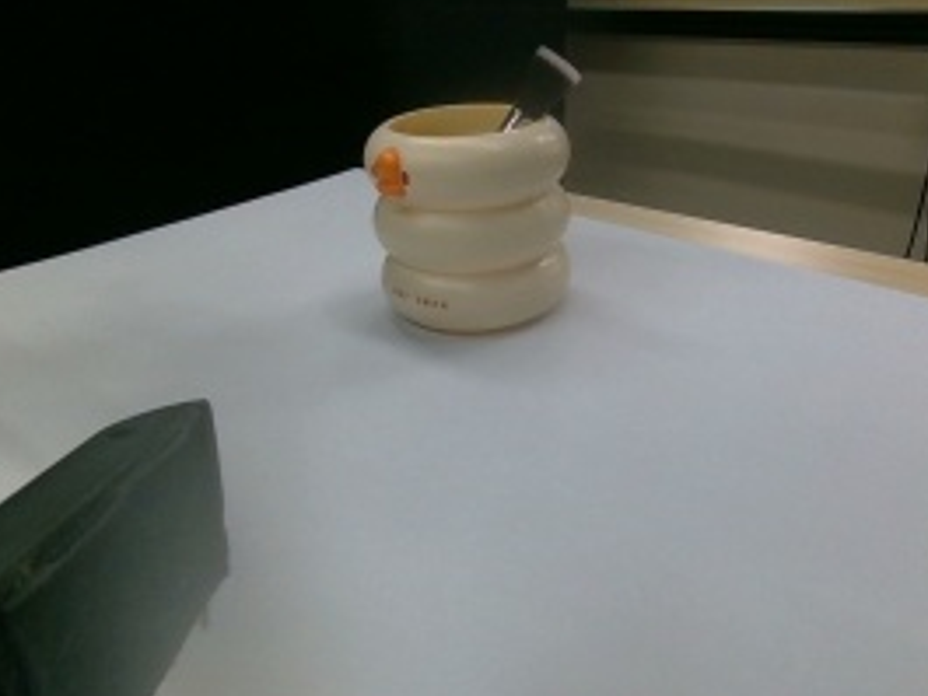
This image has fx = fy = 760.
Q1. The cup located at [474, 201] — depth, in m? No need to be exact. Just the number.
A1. 0.35

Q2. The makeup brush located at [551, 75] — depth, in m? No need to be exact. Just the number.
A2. 0.36

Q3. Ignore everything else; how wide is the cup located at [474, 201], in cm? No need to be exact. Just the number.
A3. 10

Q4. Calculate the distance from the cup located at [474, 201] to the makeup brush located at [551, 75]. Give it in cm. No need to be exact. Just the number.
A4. 7

